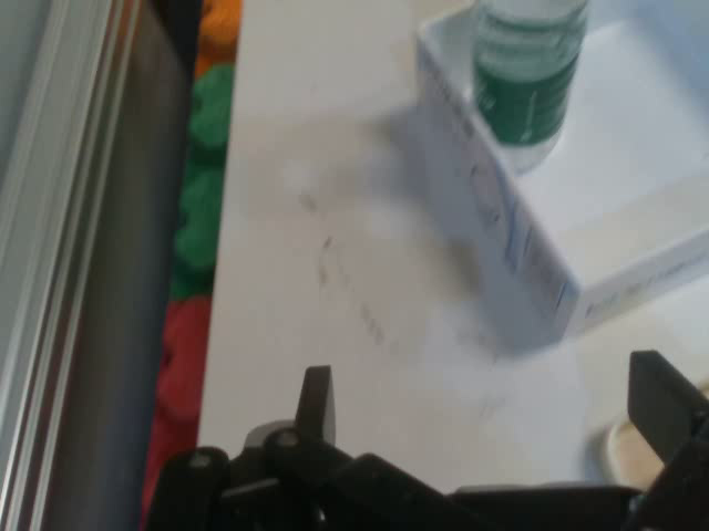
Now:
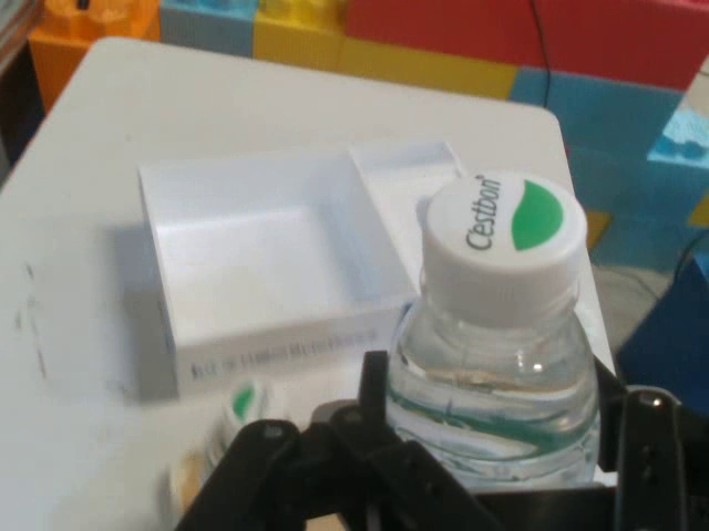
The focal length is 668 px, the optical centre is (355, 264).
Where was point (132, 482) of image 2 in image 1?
[543, 460]
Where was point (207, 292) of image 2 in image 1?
[533, 183]
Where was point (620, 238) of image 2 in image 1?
out of view
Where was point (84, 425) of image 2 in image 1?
[454, 393]
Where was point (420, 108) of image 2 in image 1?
out of view
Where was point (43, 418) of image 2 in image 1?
[402, 392]
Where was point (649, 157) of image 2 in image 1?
out of view
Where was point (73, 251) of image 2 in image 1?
[347, 167]
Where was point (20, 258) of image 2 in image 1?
[290, 190]
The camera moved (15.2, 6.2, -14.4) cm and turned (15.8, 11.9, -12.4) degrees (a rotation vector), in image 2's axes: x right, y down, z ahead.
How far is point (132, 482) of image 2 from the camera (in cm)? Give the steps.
Same point in image 1: (543, 460)
Lens distortion: small
Without the rotation = (543, 460) rotated by (-15.8, -11.9, 12.4) degrees = (343, 699)
Disparity in y = 699 - 482 = 217 px
Pixels from centre = 699 - 264 = 435 px
Depth = (focal length · move down - pixels from centre · move ahead) / disparity = (668 · 6.2 - 435 · (-14.4)) / 217 = (4141.6 - (-6264)) / 217 = 10405.6 / 217 = 48.0 cm
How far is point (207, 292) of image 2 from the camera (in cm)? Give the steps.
Same point in image 1: (533, 183)
Lens distortion: small
Without the rotation = (533, 183) rotated by (-15.8, -11.9, 12.4) degrees = (385, 392)
Disparity in x = 385 - 207 = 178 px
Pixels from centre = 385 - 355 = 30 px
Depth = (focal length · move right - pixels from centre · move ahead) / disparity = (668 · 15.2 - 30 · (-14.4)) / 178 = (10153.6 - (-432)) / 178 = 10585.6 / 178 = 59.5 cm
